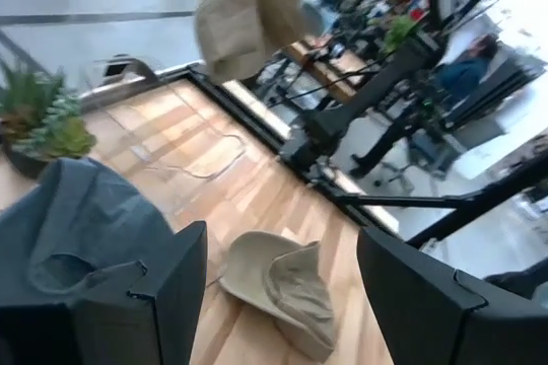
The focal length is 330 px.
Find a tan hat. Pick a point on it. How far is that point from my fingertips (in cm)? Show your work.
Where the fingertips would meet: pixel (296, 242), depth ≈ 11.0 cm
Tan hat: pixel (271, 278), depth ≈ 56.0 cm
Ahead = object depth - fingertip depth = 56.0 - 11.0 = 45.0 cm
Right of the fingertips ≈ -0.1 cm
Down from the fingertips ≈ 14.0 cm
Straight-line distance = √(ahead² + right² + down²) = √(45.0² + (-0.1)² + 14.0²) = 47.1 cm
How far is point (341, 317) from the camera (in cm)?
61.4
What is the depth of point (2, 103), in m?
0.37
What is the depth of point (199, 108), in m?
0.79
